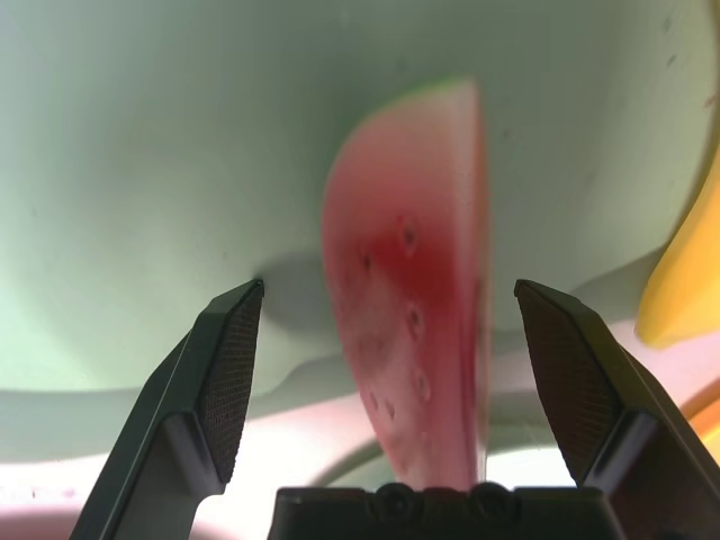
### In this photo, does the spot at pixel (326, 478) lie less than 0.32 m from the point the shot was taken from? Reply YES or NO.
YES

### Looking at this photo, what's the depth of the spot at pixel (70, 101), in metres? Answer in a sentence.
The depth is 0.098 m.

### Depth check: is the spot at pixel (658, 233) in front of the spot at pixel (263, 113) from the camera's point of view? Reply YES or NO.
NO

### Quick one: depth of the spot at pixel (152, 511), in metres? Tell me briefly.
Approximately 0.071 m.

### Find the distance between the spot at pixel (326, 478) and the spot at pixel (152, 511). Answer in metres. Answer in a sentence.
I get 0.120 m.

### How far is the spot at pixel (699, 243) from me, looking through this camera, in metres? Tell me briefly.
Estimated at 0.142 m.

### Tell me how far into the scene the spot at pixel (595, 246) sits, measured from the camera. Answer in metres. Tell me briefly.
0.141 m.

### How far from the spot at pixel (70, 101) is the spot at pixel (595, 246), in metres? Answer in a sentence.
I get 0.150 m.

